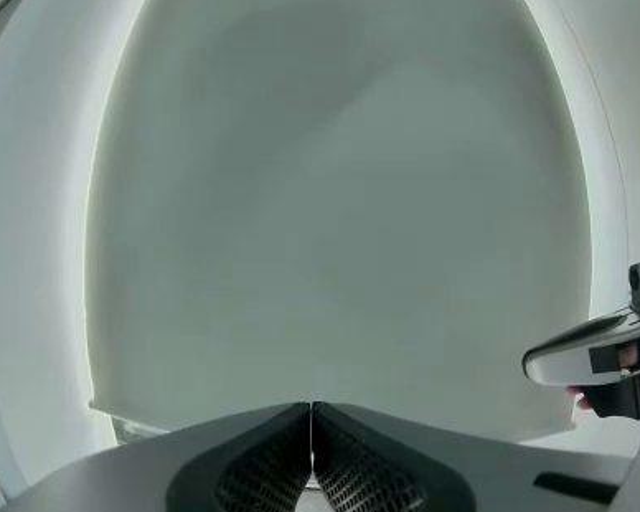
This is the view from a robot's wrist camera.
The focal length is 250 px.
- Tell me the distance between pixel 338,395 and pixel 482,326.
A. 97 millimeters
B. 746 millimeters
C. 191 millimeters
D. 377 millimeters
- C. 191 millimeters
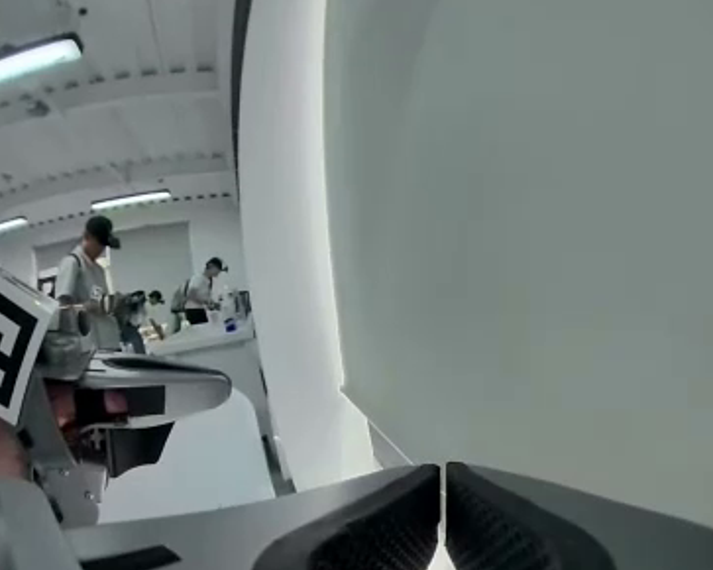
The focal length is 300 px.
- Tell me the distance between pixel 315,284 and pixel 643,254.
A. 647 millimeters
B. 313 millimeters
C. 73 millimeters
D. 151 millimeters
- A. 647 millimeters
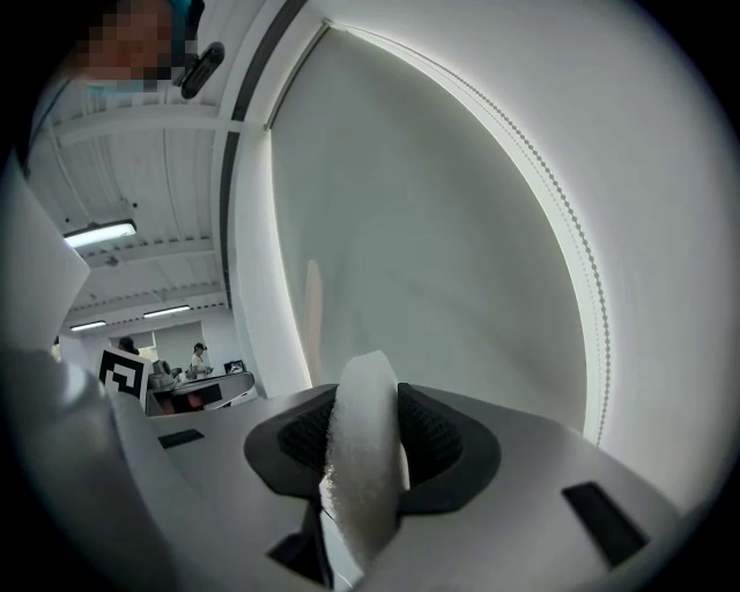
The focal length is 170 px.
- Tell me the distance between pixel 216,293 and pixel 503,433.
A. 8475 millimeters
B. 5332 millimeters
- B. 5332 millimeters
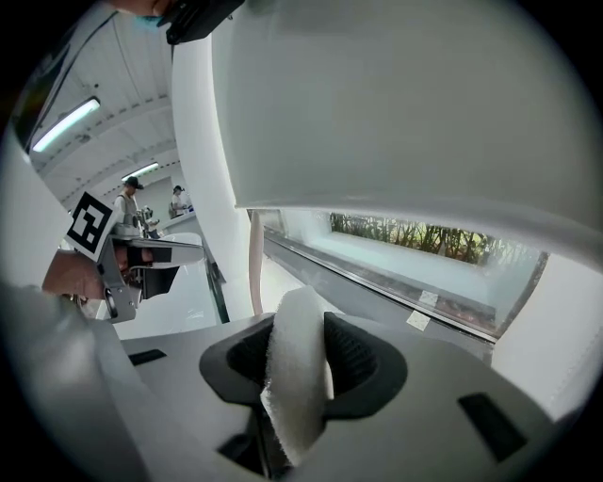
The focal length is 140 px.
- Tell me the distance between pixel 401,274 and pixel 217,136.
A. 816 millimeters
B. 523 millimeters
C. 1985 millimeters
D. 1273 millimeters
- A. 816 millimeters
